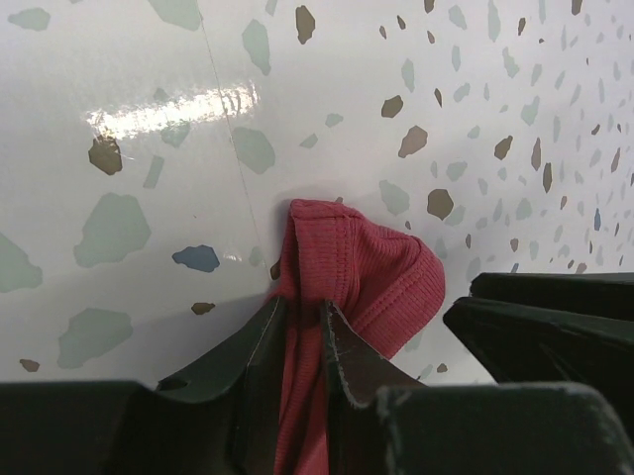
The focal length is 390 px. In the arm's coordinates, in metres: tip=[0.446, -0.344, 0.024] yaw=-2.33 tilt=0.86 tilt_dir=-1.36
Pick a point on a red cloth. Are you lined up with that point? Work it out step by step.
Red cloth: pixel (381, 276)
Where the gripper would land if it went straight down: (302, 304)
Error right in the image: about 0.026 m
Error up in the image: about 0.011 m
Image right, in the arm's axes = (cos(yaw), sin(yaw)) = (cos(-2.33), sin(-2.33)) = (-0.688, -0.725)
Image up, in the arm's axes = (-sin(yaw), cos(yaw)) = (0.725, -0.688)
Move = error right * image right + error up * image up = 0.026 * (-0.688, -0.725) + 0.011 * (0.725, -0.688) = (-0.010, -0.026) m
Target = tip + move = (0.446, -0.344) + (-0.010, -0.026) = (0.436, -0.370) m
Distance to move = sqrt((-0.010)^2 + (-0.026)^2) = 0.028 m
Lined up (within 0.02 m)? 0.028 >= 0.02, so no
